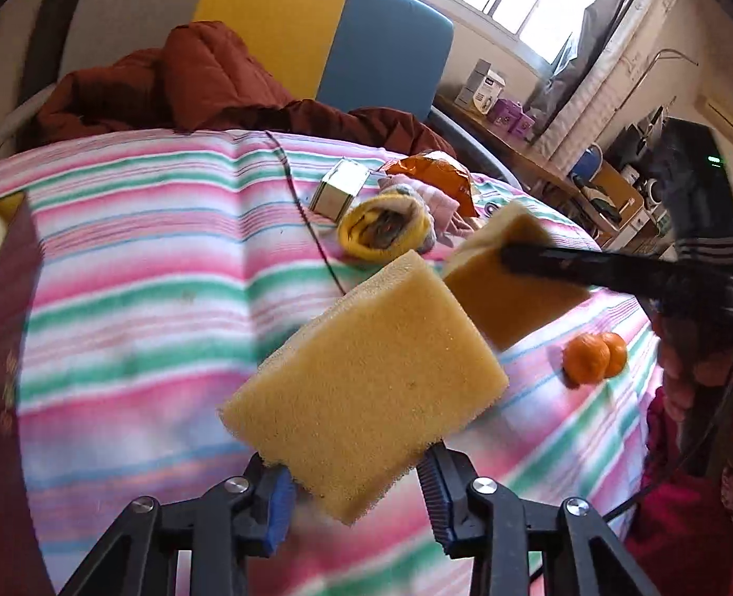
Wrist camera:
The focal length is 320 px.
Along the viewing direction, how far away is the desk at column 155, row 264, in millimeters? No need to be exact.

About 170 millimetres.

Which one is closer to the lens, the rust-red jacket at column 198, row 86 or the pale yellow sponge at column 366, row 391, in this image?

The pale yellow sponge.

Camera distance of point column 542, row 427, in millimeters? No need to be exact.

About 200 millimetres.

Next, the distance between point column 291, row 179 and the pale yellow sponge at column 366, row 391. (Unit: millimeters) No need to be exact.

About 239 millimetres.

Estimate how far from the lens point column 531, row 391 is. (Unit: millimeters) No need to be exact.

About 220 millimetres.

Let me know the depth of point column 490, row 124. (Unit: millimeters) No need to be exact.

About 1098 millimetres.

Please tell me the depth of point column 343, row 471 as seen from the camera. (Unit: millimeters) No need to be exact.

About 90 millimetres.

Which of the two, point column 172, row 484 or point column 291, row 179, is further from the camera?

Point column 291, row 179.

